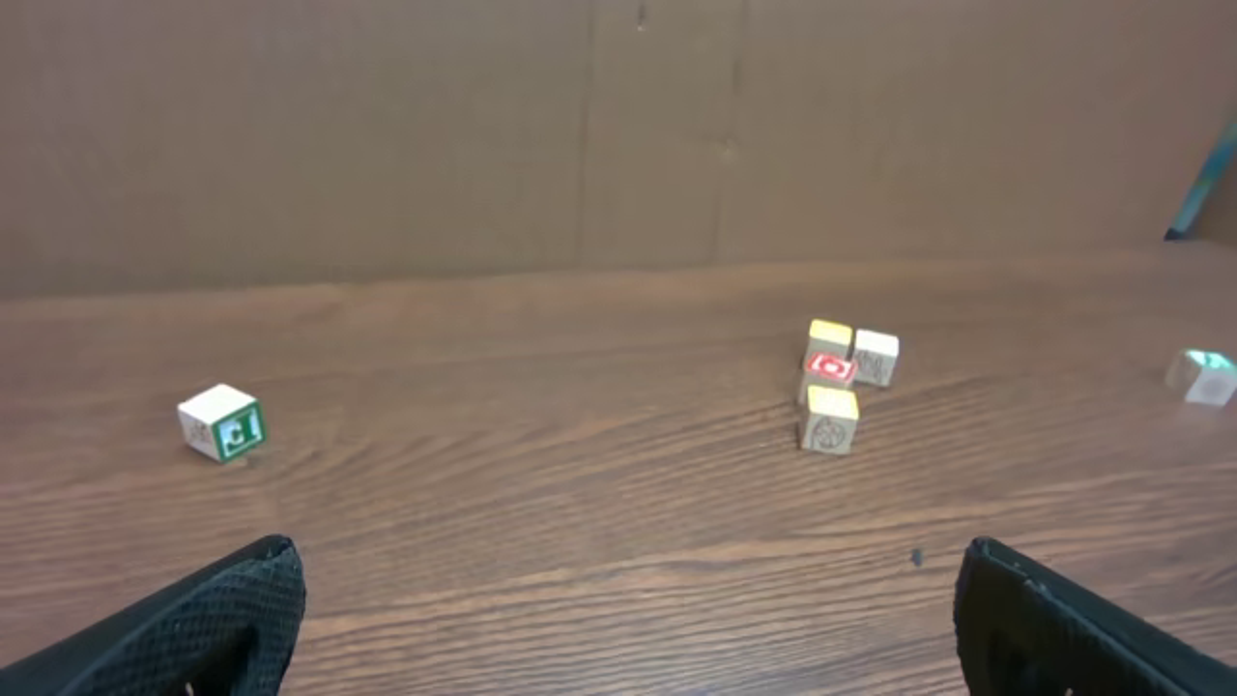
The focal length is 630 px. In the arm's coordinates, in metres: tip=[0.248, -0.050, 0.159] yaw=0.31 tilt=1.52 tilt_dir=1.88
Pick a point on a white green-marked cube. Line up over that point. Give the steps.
White green-marked cube: pixel (221, 414)
Spot straight below the gripper: below the image
Gap right in the image: about -0.211 m
Gap up in the image: about 0.217 m
Image right, in the arm's axes = (cos(yaw), sin(yaw)) = (cos(0.31), sin(0.31)) = (0.952, 0.305)
Image up, in the arm's axes = (-sin(yaw), cos(yaw)) = (-0.305, 0.952)
Move = gap right * image right + gap up * image up = -0.211 * (0.952, 0.305) + 0.217 * (-0.305, 0.952) = (-0.267, 0.142) m
Target = tip + move = (0.248, -0.050) + (-0.267, 0.142) = (-0.019, 0.092) m
Length of the move = sqrt((-0.267)^2 + 0.142^2) = 0.302 m
Lined up before moving (within 0.02 m)? 0.302 >= 0.02, so no
